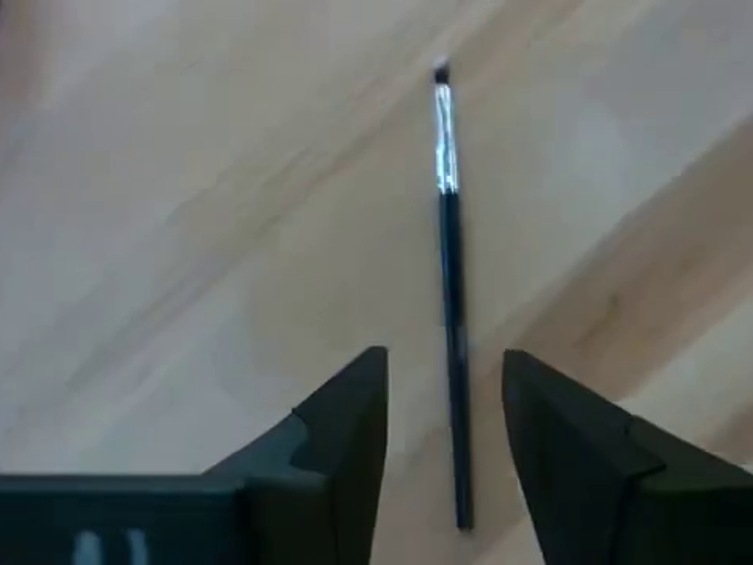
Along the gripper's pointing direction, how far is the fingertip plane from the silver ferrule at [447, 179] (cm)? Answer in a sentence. The forward offset of the silver ferrule at [447, 179] from the gripper's fingertips along the gripper's pointing direction is 5.4 cm.
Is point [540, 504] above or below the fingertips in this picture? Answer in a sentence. Point [540, 504] appears below the fingertips in the picture.
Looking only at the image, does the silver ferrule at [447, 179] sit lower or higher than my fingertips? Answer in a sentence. The silver ferrule at [447, 179] is higher in the image.
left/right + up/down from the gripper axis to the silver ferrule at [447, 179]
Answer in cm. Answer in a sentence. The alignment correction needed for the silver ferrule at [447, 179] in gripper coordinates is 0.1 cm right and 3.4 cm up.
